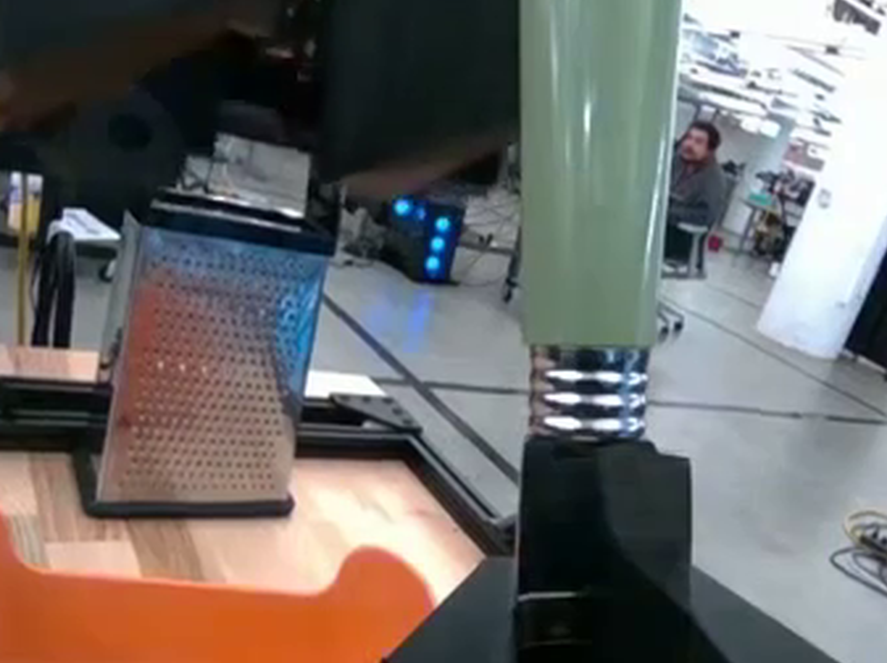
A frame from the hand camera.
From this camera angle, which side of the metal grater should you search to find the pale green handle: left or right? Answer: Right.
If a sheet were pulled sideways across the picture so it covered the pale green handle before the metal grater, which side would it come from, left or right? Answer: Right.
Suppose a radar at the camera lens pinged once. Would the echo off the pale green handle arrive after the echo off the metal grater? Answer: No.
Suppose a cable pulls the metal grater and the pale green handle toward the lens at the same speed. Does the pale green handle arrive first? Answer: Yes.
